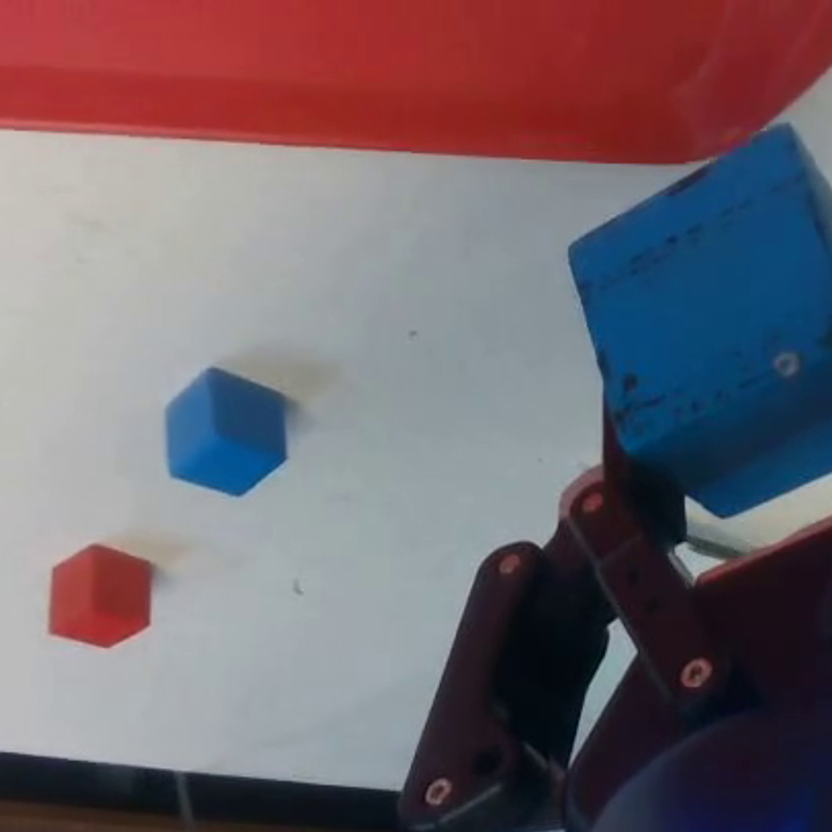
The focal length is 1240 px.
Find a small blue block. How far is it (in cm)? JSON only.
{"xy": [225, 430], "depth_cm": 41.1}
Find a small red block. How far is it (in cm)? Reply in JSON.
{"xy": [103, 593], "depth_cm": 50.0}
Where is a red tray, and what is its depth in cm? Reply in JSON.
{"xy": [385, 70], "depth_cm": 32.4}
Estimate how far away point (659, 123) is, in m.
0.344
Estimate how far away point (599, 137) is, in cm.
34.2
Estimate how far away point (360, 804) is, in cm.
103.4
